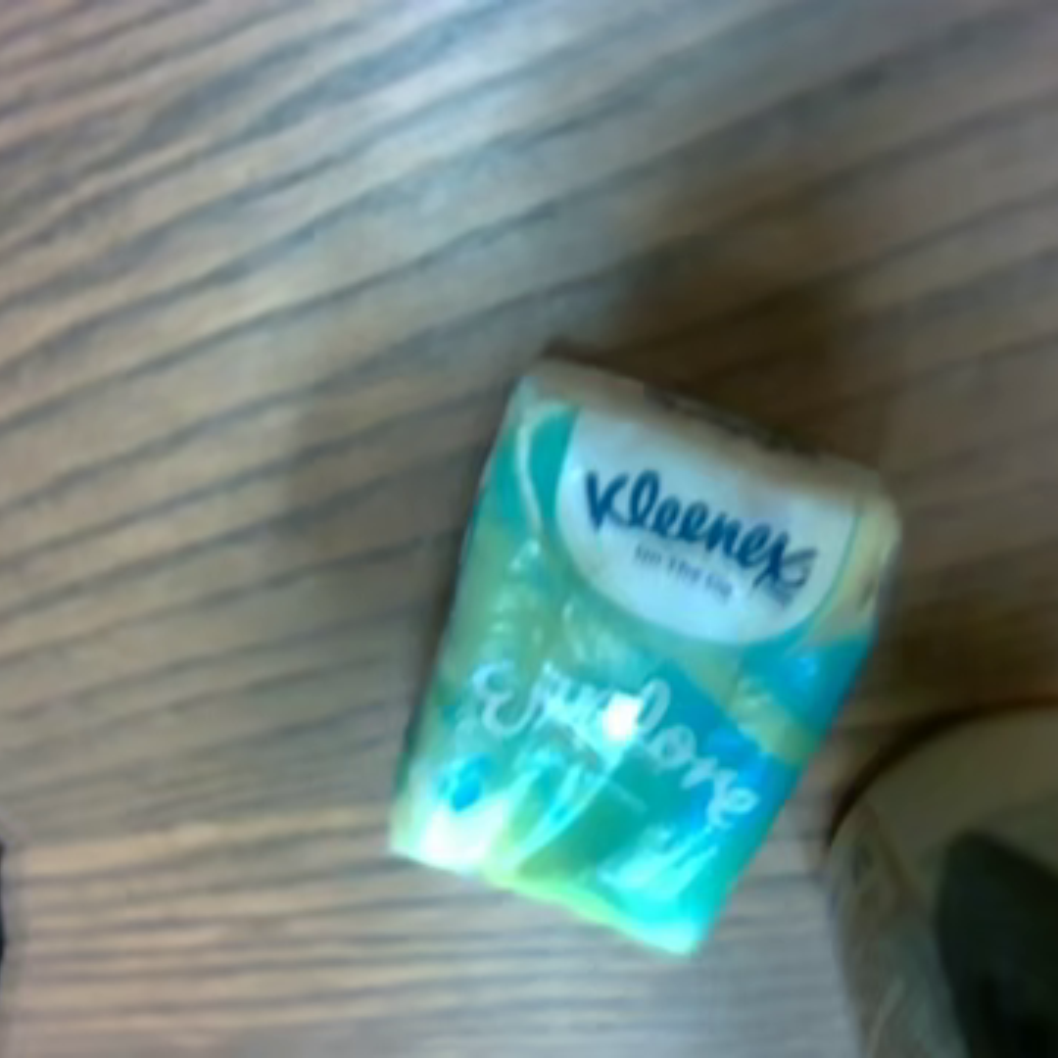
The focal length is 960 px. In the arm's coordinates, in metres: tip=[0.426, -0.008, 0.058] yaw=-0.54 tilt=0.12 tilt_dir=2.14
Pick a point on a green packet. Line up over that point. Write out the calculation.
Green packet: at (674, 545)
Spot straight below the gripper: (523, 683)
Gap right in the picture ≈ 0.019 m
Gap up in the picture ≈ 0.022 m
Picture right, in the arm's axes = (cos(yaw), sin(yaw)) = (cos(-0.54), sin(-0.54)) = (0.858, -0.514)
Picture up, in the arm's axes = (-sin(yaw), cos(yaw)) = (0.514, 0.858)
Move = gap right * picture right + gap up * picture up = 0.019 * (0.858, -0.514) + 0.022 * (0.514, 0.858) = (0.028, 0.009) m
Target = tip + move = (0.426, -0.008) + (0.028, 0.009) = (0.454, 0.001) m
Length of the move = sqrt(0.028^2 + 0.009^2) = 0.029 m
Lined up already (within 0.02 m)? 0.029 >= 0.02, so no
